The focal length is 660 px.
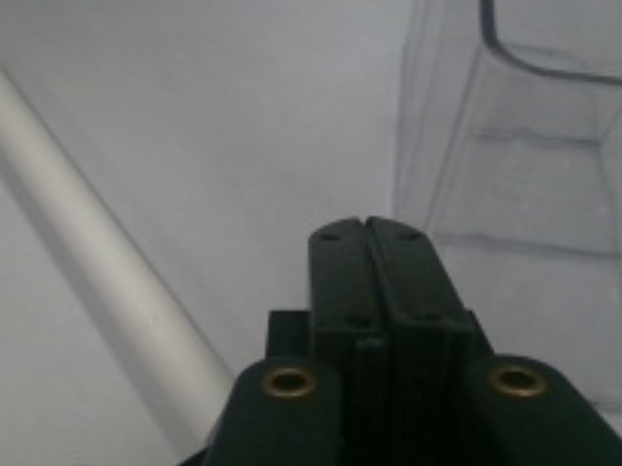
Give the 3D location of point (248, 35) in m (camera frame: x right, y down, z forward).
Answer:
(-0.020, -0.064, 0.213)

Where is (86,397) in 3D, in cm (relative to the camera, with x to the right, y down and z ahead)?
(-4.7, 3.4, 13.6)

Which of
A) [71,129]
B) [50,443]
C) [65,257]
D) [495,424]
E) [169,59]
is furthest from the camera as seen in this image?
[169,59]

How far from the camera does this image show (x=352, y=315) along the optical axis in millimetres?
78

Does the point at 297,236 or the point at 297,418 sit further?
the point at 297,236

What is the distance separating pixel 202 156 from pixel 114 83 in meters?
0.040

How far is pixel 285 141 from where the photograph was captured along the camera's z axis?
185 mm

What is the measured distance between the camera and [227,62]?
20.4 cm

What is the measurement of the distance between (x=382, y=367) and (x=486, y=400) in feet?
0.041

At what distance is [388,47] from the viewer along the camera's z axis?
215 millimetres

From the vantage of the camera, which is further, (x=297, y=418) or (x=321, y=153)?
(x=321, y=153)

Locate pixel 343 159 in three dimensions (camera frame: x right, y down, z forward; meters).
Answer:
(0.009, -0.020, 0.182)

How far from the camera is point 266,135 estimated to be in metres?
0.186

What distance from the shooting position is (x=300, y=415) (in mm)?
64

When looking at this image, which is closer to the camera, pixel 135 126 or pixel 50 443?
pixel 50 443

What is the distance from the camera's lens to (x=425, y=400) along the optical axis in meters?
0.074

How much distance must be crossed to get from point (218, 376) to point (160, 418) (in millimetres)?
17

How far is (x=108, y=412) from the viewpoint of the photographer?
134 millimetres

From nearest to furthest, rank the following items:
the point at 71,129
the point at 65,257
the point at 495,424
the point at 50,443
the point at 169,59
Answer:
1. the point at 495,424
2. the point at 50,443
3. the point at 65,257
4. the point at 71,129
5. the point at 169,59

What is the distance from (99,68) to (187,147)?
44mm

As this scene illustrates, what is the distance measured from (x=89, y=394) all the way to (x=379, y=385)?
0.273ft

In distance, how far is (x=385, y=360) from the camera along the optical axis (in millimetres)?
74

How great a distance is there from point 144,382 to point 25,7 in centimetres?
14.2
